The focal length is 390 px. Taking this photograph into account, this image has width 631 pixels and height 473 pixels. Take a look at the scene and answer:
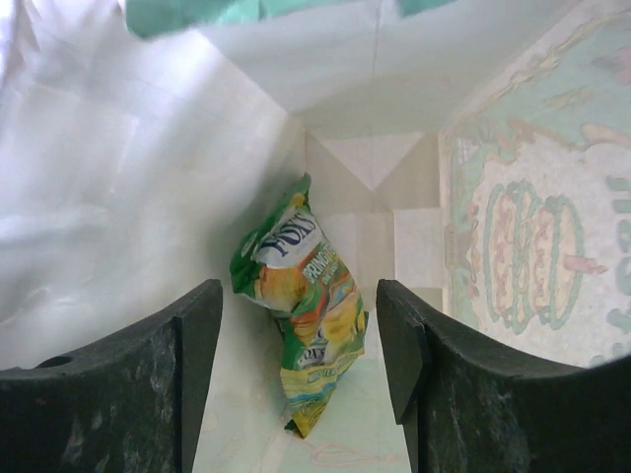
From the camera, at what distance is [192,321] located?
4.33 inches

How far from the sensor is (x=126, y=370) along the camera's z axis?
2.85 inches

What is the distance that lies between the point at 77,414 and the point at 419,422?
0.074 m

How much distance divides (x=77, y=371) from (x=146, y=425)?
0.077 feet

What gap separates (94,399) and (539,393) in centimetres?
6.4

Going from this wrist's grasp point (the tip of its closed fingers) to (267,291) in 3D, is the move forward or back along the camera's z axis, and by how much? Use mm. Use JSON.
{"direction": "forward", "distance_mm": 69}

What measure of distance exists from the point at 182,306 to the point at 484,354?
79 mm

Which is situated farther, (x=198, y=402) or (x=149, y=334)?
(x=198, y=402)

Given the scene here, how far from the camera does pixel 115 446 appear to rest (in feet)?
0.225

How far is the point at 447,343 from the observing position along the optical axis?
0.271 ft

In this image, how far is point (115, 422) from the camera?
6.8 cm

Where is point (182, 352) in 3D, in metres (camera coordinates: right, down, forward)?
(-0.036, 0.030, 0.103)

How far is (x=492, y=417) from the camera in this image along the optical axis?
5.7 centimetres

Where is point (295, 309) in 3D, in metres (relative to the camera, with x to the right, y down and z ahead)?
(-0.013, 0.041, 0.224)

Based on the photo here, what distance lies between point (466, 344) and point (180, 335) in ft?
0.230

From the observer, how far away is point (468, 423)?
65 millimetres

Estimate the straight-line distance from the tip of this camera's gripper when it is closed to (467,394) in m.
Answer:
0.090

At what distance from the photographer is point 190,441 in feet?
0.358

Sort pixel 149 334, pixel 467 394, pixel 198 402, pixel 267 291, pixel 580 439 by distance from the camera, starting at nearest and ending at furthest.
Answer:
pixel 580 439 < pixel 467 394 < pixel 149 334 < pixel 198 402 < pixel 267 291

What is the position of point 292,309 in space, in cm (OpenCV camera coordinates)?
(-1.5, 4.2, 22.6)

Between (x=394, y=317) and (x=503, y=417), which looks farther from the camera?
(x=394, y=317)

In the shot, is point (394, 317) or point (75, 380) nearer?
point (75, 380)

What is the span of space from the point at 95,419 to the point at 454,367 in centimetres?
6.2

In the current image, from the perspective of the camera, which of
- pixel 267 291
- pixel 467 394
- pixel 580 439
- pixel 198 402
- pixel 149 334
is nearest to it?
pixel 580 439

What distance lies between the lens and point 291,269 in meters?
0.226

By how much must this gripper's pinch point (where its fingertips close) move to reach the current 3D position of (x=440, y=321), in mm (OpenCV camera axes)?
(38, 3, -50)

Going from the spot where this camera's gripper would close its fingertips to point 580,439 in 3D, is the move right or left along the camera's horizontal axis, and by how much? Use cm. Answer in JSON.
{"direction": "right", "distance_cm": 3.7}
